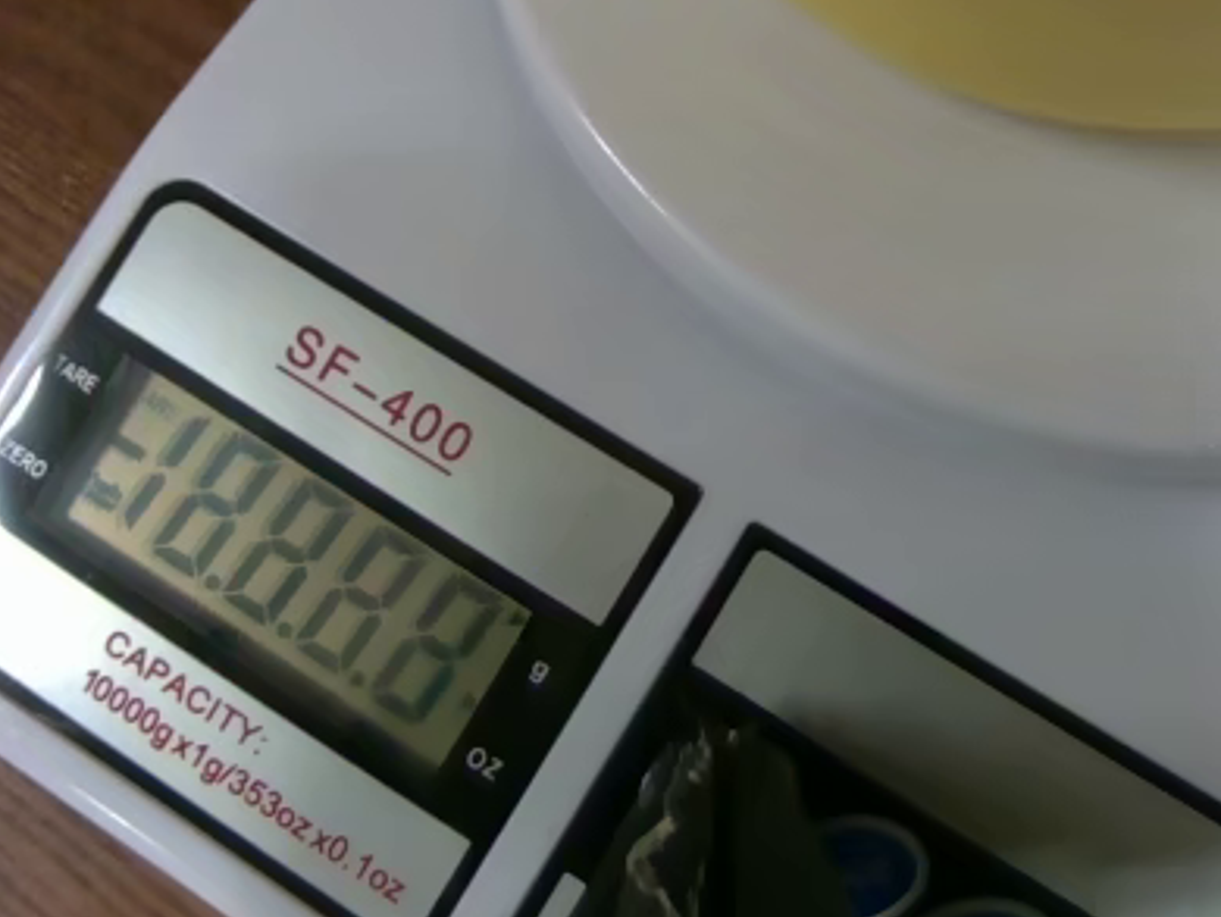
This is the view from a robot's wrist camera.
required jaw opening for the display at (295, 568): 1.8 cm
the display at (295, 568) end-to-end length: 5.0 cm
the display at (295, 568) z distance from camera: 10.4 cm
